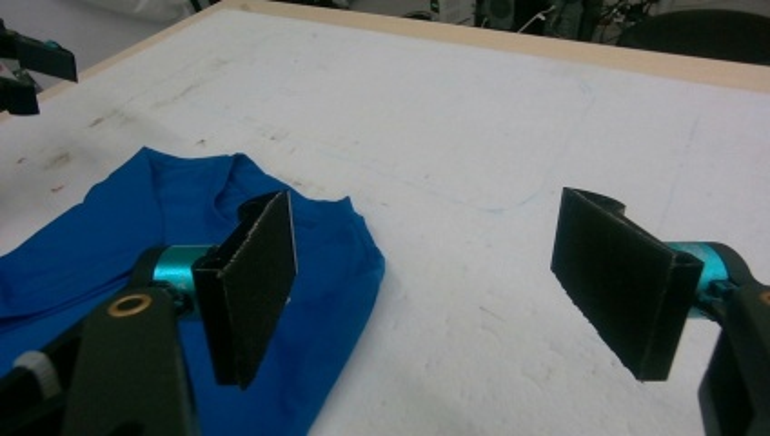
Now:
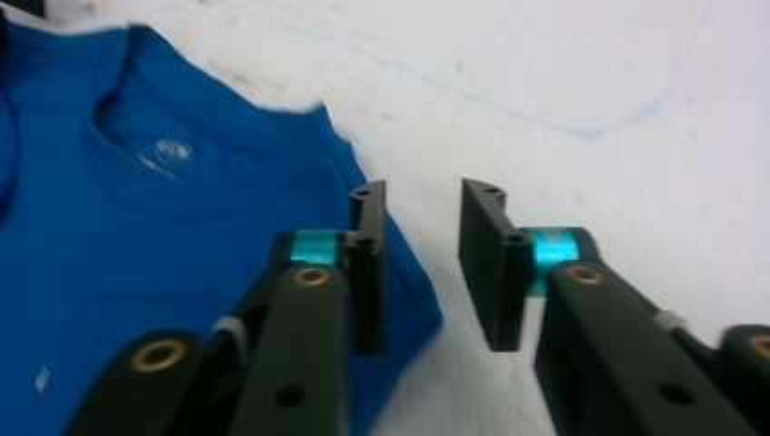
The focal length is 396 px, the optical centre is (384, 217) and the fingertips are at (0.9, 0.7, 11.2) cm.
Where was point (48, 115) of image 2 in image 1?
[181, 205]
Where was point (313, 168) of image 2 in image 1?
[342, 230]
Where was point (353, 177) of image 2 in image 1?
[364, 234]
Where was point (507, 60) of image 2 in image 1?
[454, 172]
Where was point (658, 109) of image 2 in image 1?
[535, 197]
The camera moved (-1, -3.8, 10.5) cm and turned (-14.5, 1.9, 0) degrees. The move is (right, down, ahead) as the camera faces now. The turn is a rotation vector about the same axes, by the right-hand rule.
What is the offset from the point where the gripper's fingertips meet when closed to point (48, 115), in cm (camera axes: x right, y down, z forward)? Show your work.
In image 1: (181, 205)
Lens distortion: small
Without the rotation = (181, 205) rotated by (14.5, -1.9, 0) degrees = (155, 100)
Parallax in x = 155 - 48 = 107 px
Pixels from centre = 155 - 384 = -229 px
Depth = (focal length * move right - pixels from centre * move ahead) / parallax = (396 * (-1) - (-229) * 10.5) / 107 = (-396 - (-2404.5)) / 107 = 2008.5 / 107 = 18.8 cm
Right of the camera: about -16.1 cm
Down from the camera: about -4.9 cm
Offset = (right, down, depth) - fingertips = (-16.1, -4.9, 18.8) - (0.9, 0.7, 11.2) = (-17.0, -5.6, 7.6) cm
Would the fingertips close on that exact spot? no
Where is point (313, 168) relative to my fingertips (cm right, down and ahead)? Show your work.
In image 1: (342, 230)
Lens distortion: small
Without the rotation = (342, 230) rotated by (14.5, -1.9, 0) degrees = (327, 128)
Parallax in y = 128 - 168 = -40 px
Pixels from centre = 128 - 217 = -89 px
Depth = (focal length * move down - pixels from centre * move ahead) / parallax = (396 * (-3.8) - (-89) * 10.5) / (-40) = (-1504.8 - (-934.5)) / (-40) = -570.3 / (-40) = 14.3 cm
Right of the camera = (x - centre x) * depth / focal length = (313 - 384) * 14.3 / 396 = -2.6 cm
Down from the camera = (y - centre y) * depth / focal length = (168 - 217) * 14.3 / 396 = -1.8 cm
Offset = (right, down, depth) - fingertips = (-2.6, -1.8, 14.3) - (0.9, 0.7, 11.2) = (-3.5, -2.5, 3.1) cm
Would the fingertips close on that exact spot? no
